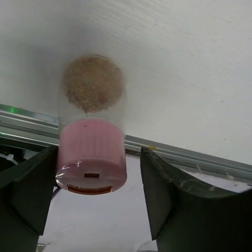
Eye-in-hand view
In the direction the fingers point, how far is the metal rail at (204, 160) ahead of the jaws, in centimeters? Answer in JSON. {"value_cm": 7.9}
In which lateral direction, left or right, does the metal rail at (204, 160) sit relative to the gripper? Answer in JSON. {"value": "right"}
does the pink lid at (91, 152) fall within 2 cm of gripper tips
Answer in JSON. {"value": false}
